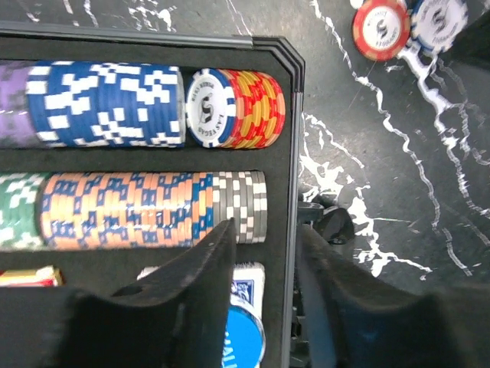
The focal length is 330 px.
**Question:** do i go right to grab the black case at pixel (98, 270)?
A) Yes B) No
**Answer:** B)

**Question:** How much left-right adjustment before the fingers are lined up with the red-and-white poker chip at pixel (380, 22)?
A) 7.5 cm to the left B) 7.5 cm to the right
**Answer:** B)

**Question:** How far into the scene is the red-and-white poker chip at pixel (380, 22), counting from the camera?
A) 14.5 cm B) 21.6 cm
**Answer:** B)

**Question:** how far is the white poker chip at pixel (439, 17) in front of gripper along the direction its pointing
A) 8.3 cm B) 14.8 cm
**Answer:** B)

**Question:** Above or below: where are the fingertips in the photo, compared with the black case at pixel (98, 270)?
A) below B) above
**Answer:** B)

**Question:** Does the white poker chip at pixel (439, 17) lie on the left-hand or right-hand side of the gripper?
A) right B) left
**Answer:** A)

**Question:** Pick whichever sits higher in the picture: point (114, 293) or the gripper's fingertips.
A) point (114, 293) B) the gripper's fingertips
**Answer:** B)

